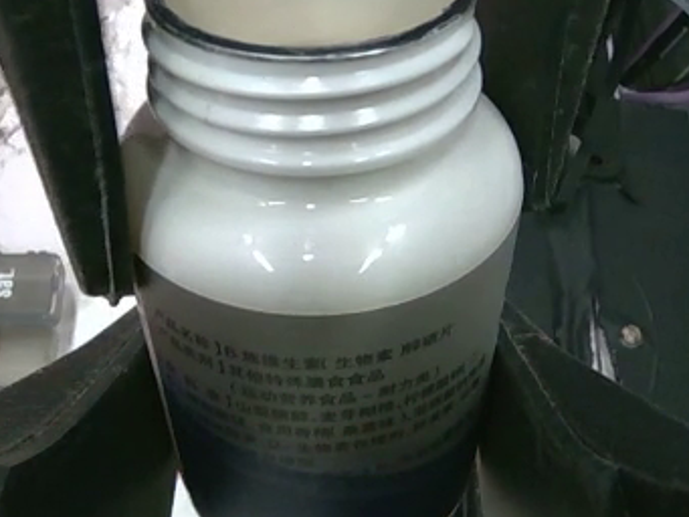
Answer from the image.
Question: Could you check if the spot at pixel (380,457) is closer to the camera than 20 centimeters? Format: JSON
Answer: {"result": true}

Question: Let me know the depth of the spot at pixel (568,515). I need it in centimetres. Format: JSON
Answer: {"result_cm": 7.6}

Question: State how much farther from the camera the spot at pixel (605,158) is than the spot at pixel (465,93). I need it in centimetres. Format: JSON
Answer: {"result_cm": 32.1}

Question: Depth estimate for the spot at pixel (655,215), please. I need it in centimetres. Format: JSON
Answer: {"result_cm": 39.5}

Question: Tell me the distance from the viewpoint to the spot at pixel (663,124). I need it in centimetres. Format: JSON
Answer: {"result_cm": 42.2}

